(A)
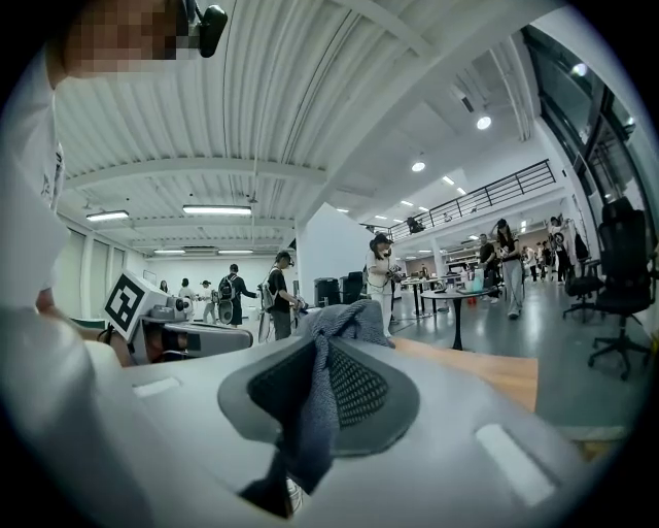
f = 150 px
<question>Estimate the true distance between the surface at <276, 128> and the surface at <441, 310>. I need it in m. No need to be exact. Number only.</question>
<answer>4.4</answer>
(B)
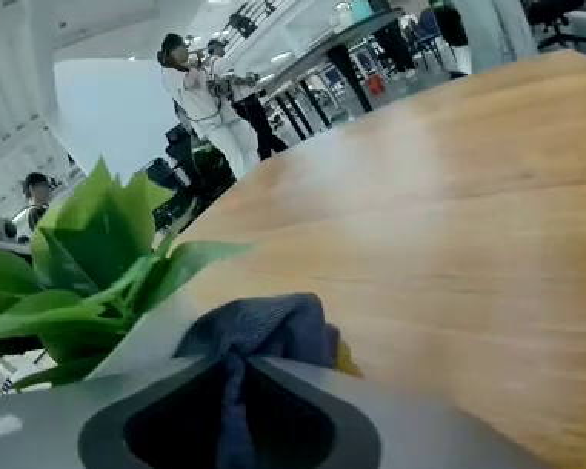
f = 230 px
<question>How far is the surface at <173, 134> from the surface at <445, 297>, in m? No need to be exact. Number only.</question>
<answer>2.9</answer>
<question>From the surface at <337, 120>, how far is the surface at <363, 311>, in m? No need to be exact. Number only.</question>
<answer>3.5</answer>
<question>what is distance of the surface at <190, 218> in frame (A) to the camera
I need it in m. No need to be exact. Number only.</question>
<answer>2.9</answer>
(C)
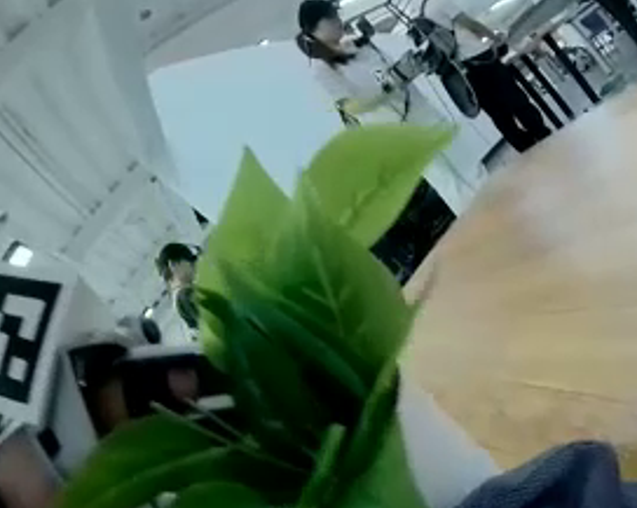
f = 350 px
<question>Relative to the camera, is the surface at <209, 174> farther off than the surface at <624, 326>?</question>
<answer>yes</answer>
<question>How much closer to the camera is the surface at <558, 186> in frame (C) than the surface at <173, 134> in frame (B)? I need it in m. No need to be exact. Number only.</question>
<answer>1.9</answer>
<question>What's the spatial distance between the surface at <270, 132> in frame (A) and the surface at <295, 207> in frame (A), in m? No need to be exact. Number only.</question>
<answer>1.9</answer>
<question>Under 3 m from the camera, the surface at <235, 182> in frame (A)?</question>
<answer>yes</answer>
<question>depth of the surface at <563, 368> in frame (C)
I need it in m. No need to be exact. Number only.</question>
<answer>0.2</answer>
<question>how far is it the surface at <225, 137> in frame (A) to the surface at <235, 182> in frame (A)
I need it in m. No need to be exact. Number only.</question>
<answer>0.9</answer>
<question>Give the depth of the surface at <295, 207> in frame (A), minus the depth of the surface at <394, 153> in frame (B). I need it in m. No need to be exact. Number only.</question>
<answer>3.0</answer>
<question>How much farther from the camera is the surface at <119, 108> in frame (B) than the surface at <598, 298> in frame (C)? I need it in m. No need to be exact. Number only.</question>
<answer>2.4</answer>
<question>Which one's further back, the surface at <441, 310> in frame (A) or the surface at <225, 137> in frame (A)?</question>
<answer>surface at <441, 310> in frame (A)</answer>
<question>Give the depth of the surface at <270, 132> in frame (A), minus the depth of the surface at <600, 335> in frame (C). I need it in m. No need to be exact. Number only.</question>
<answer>1.2</answer>
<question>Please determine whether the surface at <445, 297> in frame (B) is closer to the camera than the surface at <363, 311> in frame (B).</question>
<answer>yes</answer>
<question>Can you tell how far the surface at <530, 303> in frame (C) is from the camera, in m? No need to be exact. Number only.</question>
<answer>0.3</answer>
